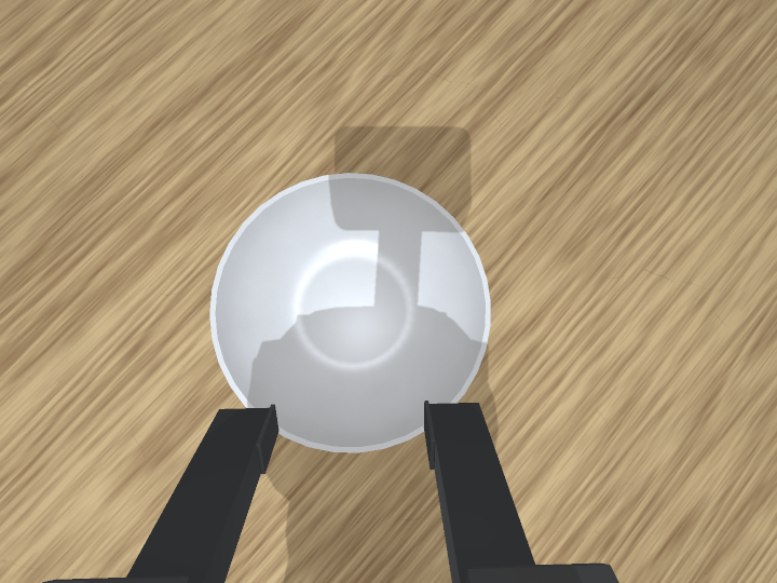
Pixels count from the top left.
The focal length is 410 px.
Relative to the hand, does the bowl located at [350, 311] fall on the left or right?
Left.

Tell me the along-axis distance from the gripper's tips to the bowl located at [350, 311]. Use inches.
5.6 inches.

Distance of the spot at [683, 87] from the gripper fingertips? Use inches.
13.4 inches.

Is the spot at [100, 556] less than 4 inches away from the gripper tips or not?
No.

What is the depth gap between the gripper fingertips and the spot at [277, 112], along the approach direction only? Use inches.
8.2 inches.

With depth held fixed, what translation aligns the gripper with the spot at [277, 112]? Use inches.
Left 2.3 inches, up 3.2 inches.

